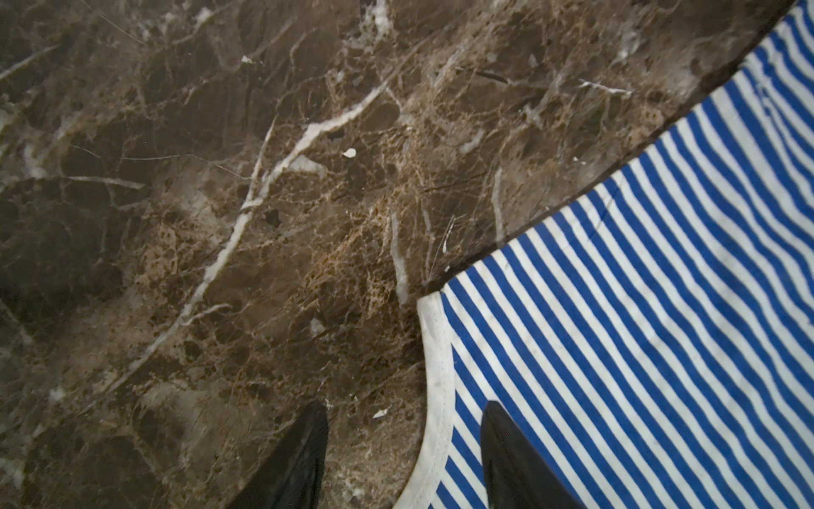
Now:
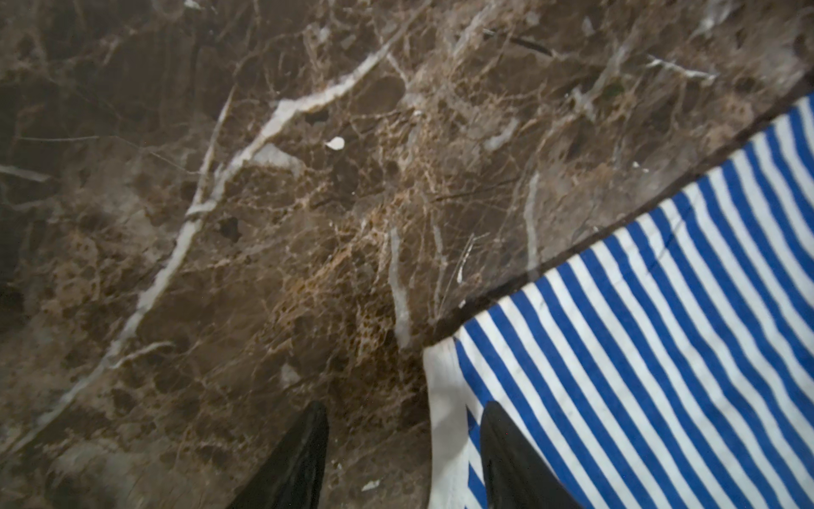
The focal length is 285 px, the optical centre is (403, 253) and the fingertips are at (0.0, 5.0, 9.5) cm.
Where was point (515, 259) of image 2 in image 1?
[486, 233]
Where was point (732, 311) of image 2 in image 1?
[657, 267]
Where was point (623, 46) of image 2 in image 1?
[560, 73]
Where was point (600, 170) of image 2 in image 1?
[548, 164]
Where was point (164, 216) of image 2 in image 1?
[225, 210]
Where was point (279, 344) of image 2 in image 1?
[309, 303]
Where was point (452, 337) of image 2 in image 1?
[439, 292]
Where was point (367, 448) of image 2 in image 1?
[377, 383]
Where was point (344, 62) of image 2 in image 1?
[354, 95]
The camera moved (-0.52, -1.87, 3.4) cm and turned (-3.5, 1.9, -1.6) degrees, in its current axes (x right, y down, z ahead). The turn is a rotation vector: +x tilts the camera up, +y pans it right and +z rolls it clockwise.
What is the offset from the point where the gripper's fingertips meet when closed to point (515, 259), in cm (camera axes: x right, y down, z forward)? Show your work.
Match in image 1: (486, 233)
Lens distortion: small
With the camera's turn undone = (486, 233) rotated by (3.5, -1.9, 1.6) degrees = (477, 218)
Parallax in y = 218 - 259 = -41 px
Pixels from centre = 218 - 253 = -35 px
Depth = (focal length * move down - pixels from centre * move ahead) / parallax = (285 * (-1.87) - (-35) * 3.4) / (-41) = (-532.95 - (-119)) / (-41) = -413.95 / (-41) = 10.1 cm
Right of the camera = (x - centre x) * depth / focal length = (515 - 403) * 10.1 / 285 = 4.0 cm
Down from the camera = (y - centre y) * depth / focal length = (259 - 253) * 10.1 / 285 = 0.2 cm
From the fingertips = (right, down, depth) - fingertips = (4.0, 0.2, 10.1) - (0.0, 5.0, 9.5) = (4.0, -4.8, 0.6) cm
Between the fingers? no
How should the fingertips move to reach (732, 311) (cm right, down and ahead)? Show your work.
Match in image 1: (657, 267)
Lens distortion: small
With the camera's turn undone = (657, 267) rotated by (3.5, -1.9, 1.6) degrees = (640, 256)
Parallax in x = 640 - 732 = -92 px
Pixels from centre = 640 - 403 = 237 px
Depth = (focal length * move right - pixels from centre * move ahead) / parallax = (285 * (-0.52) - 237 * 3.4) / (-92) = (-148.2 - 805.8) / (-92) = -954 / (-92) = 10.4 cm
Right of the camera = (x - centre x) * depth / focal length = (732 - 403) * 10.4 / 285 = 12.0 cm
Down from the camera = (y - centre y) * depth / focal length = (311 - 253) * 10.4 / 285 = 2.1 cm
From the fingertips = (right, down, depth) - fingertips = (12.0, 2.1, 10.4) - (0.0, 5.0, 9.5) = (12.0, -2.9, 0.9) cm
Between the fingers? no
